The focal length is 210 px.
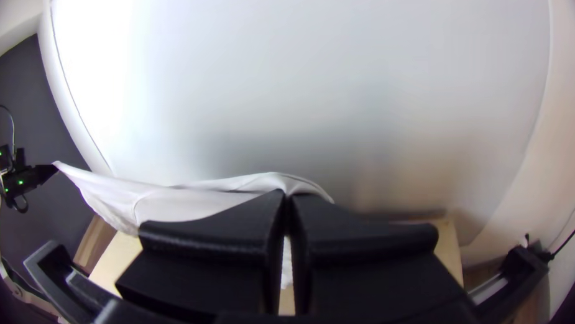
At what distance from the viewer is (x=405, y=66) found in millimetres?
316

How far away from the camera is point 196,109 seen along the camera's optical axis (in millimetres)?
479

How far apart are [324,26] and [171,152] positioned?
0.567 meters

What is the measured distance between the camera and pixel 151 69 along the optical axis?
1.398ft

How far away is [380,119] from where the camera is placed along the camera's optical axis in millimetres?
398

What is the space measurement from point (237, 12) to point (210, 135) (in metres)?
0.314

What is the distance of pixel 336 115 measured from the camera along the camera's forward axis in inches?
16.38

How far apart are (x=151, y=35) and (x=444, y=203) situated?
917 millimetres

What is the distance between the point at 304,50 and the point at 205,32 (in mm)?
206

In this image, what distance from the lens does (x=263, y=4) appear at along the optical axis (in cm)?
29.7

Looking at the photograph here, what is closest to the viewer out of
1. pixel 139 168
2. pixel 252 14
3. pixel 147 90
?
pixel 252 14

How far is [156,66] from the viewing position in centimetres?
41.7

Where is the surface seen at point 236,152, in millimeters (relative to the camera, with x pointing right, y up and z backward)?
(-131, 24, -541)

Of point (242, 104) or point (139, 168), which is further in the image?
point (139, 168)

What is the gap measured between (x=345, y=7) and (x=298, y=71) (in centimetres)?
14.9

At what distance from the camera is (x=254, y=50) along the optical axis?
36.1 centimetres

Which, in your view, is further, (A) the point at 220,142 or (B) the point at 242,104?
(A) the point at 220,142

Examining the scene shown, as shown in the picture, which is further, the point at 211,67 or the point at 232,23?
the point at 211,67

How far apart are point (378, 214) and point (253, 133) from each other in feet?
1.418

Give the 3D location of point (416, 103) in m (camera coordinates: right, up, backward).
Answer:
(0.256, 0.109, -0.356)

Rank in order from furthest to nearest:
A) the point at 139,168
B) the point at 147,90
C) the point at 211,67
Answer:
the point at 139,168, the point at 147,90, the point at 211,67

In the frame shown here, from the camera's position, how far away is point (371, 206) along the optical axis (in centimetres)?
57.3

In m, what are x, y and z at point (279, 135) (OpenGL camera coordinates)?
(-0.018, 0.060, -0.479)
